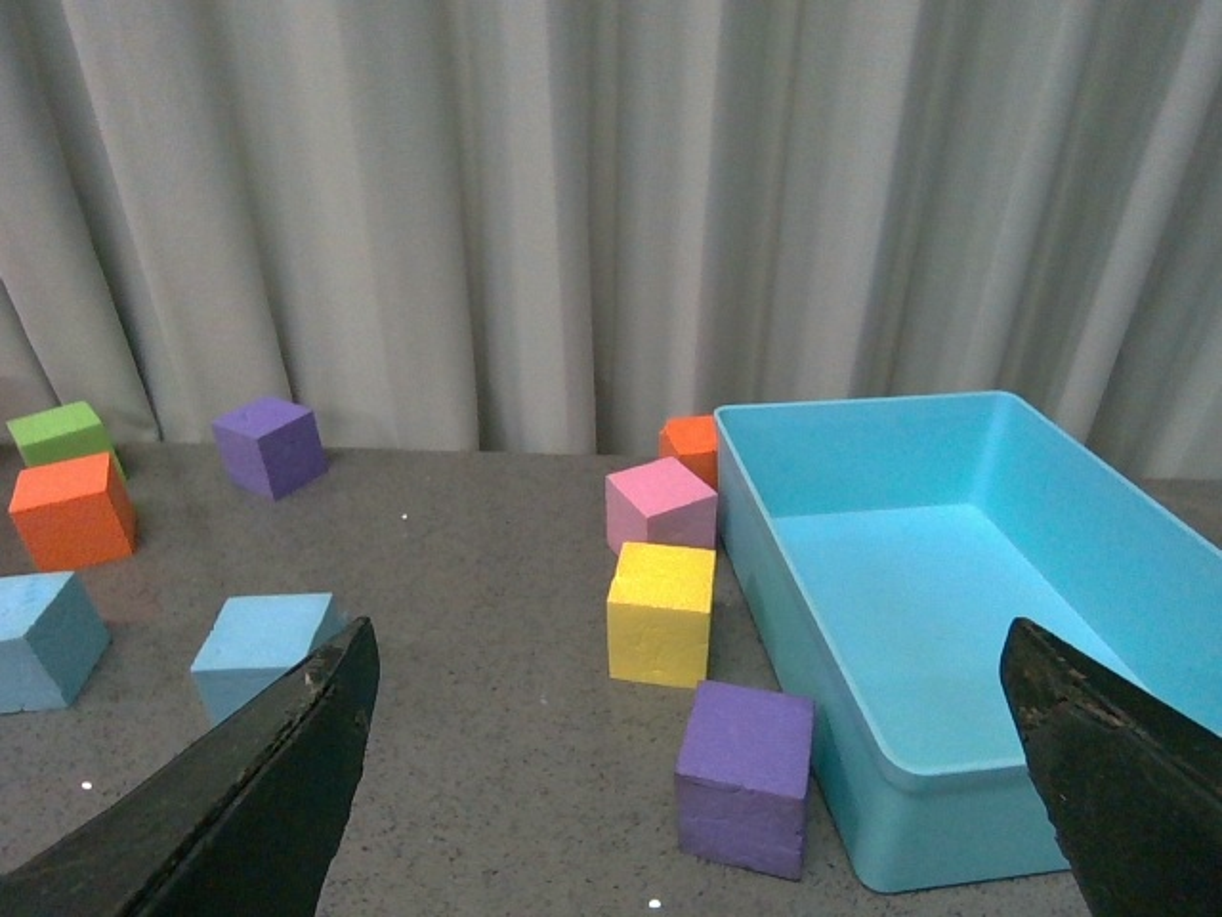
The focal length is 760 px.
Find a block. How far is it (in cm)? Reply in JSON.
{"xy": [745, 755], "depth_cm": 34.6}
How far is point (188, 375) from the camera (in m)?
0.675
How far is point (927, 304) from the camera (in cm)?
68.6
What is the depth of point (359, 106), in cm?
56.1
